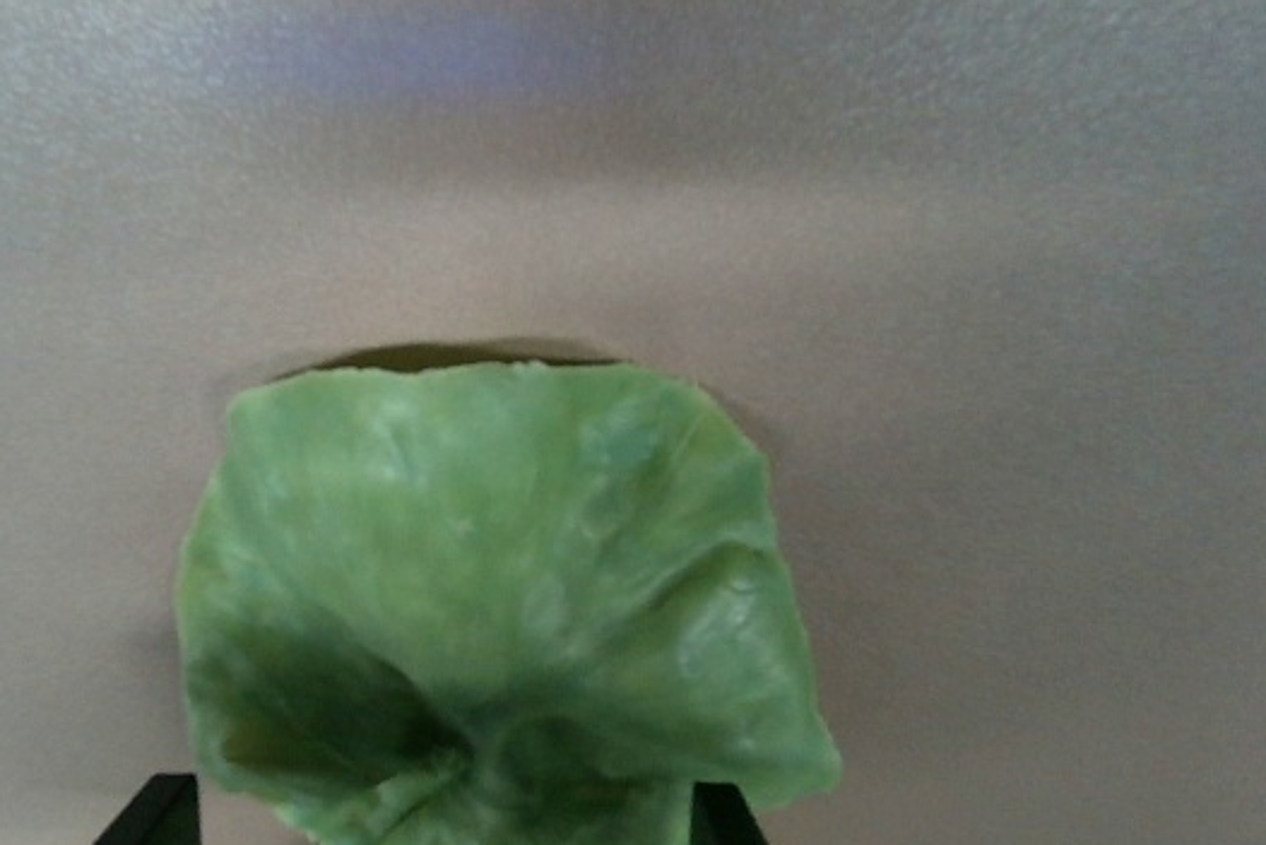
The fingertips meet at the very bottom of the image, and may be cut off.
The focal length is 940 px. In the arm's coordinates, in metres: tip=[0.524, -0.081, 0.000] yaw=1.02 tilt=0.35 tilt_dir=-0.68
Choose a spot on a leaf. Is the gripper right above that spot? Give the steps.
Leaf: pixel (497, 704)
Spot straight below the gripper: (444, 835)
Offset right in the picture ≈ 0.011 m
Offset up in the picture ≈ 0.037 m
Picture right, in the arm's axes = (cos(yaw), sin(yaw)) = (cos(1.02), sin(1.02)) = (0.523, 0.852)
Picture up, in the arm's axes = (-sin(yaw), cos(yaw)) = (-0.852, 0.523)
Move = offset right * picture right + offset up * picture up = 0.011 * (0.523, 0.852) + 0.037 * (-0.852, 0.523) = (-0.026, 0.029) m
Target = tip + move = (0.524, -0.081) + (-0.026, 0.029) = (0.498, -0.052) m
Distance to move = sqrt((-0.026)^2 + 0.029^2) = 0.039 m
Lined up (within 0.02 m)? 0.039 >= 0.02, so no
